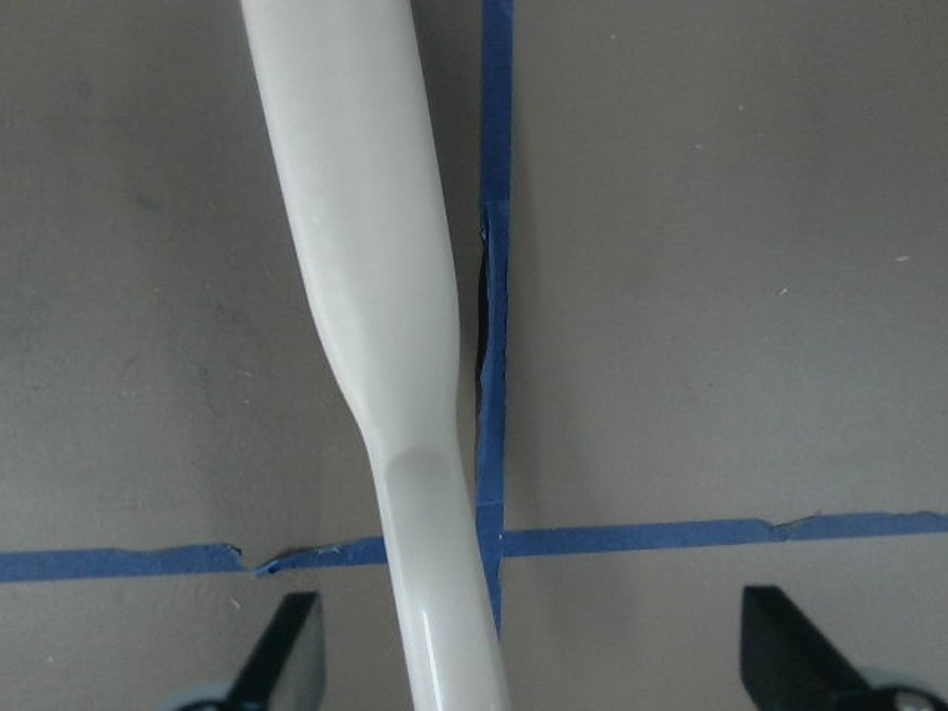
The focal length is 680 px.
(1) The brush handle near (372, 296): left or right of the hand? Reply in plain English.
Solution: In this image, the brush handle near (372, 296) sits on the gripper's left.
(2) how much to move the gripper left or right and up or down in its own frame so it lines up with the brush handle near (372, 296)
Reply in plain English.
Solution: In gripper coordinates, pointing the fingers straight at the brush handle near (372, 296) calls for a shift of 1.5 inches left and 2.8 inches up.
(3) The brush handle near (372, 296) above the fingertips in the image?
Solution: Yes.
